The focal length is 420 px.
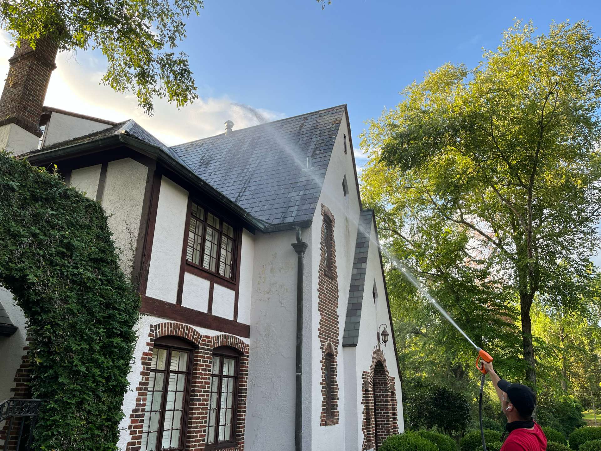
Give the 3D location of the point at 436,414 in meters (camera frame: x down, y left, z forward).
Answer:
(8.48, -6.08, 18.61)

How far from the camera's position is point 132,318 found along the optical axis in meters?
6.15

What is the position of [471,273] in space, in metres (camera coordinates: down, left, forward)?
(2.03, -7.28, 17.67)

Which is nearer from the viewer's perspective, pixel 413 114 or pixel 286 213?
pixel 286 213

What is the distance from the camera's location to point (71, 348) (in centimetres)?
536

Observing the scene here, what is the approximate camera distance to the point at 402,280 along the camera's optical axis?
2062cm

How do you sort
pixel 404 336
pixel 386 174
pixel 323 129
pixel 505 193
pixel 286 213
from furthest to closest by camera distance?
1. pixel 404 336
2. pixel 386 174
3. pixel 505 193
4. pixel 323 129
5. pixel 286 213

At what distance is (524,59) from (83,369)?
1713 centimetres

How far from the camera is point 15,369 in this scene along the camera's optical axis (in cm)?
655

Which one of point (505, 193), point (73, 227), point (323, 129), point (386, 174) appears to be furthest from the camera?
point (386, 174)

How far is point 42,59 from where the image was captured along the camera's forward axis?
392 inches

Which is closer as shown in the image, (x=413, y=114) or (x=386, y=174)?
(x=413, y=114)

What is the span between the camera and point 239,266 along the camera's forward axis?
966cm

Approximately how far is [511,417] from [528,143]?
14474mm

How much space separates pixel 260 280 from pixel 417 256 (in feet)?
36.6

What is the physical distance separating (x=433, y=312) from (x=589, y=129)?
9305 millimetres

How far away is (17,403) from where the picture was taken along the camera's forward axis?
17.2 feet

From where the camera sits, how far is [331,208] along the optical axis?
39.7 feet

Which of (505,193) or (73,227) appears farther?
(505,193)

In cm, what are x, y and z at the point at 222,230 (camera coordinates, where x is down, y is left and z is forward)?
(12, 174, 923)

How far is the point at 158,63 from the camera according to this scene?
368 inches

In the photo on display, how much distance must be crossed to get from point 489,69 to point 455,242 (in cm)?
713

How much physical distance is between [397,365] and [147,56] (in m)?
12.4
